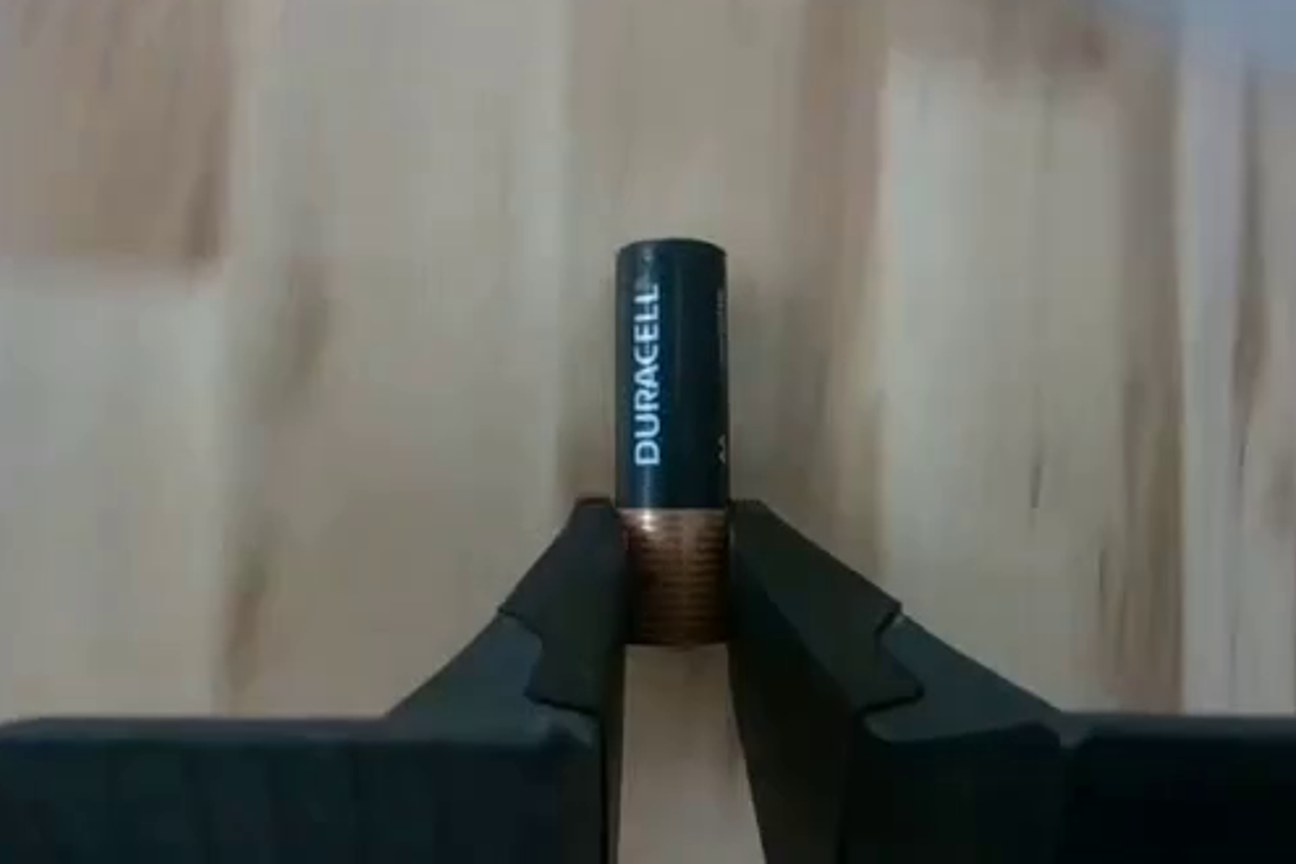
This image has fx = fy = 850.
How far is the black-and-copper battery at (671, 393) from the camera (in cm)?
10.0
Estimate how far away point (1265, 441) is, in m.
0.128
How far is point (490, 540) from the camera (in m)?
0.117
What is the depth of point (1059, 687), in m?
0.123
